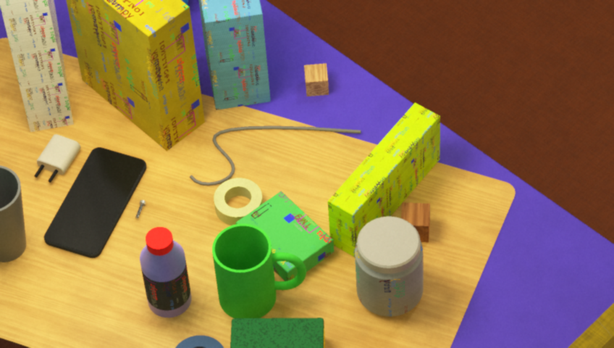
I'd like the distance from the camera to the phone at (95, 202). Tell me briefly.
It's about 8.3 ft away.

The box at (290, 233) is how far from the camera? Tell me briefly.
The box at (290, 233) sits about 8.1 ft away.

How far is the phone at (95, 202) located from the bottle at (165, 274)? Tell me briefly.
approx 0.7 ft

